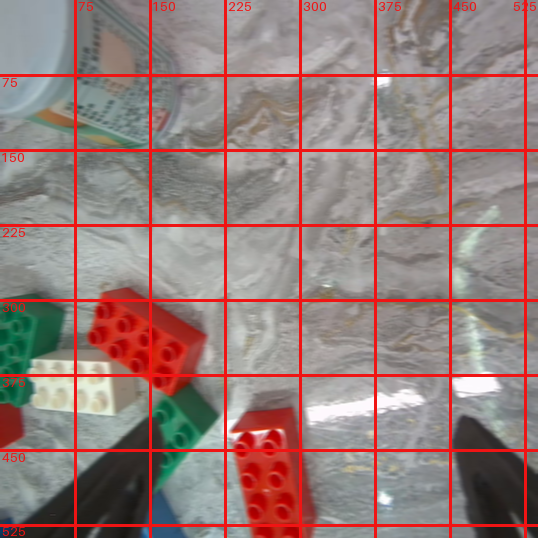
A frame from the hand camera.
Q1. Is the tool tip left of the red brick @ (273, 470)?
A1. No.

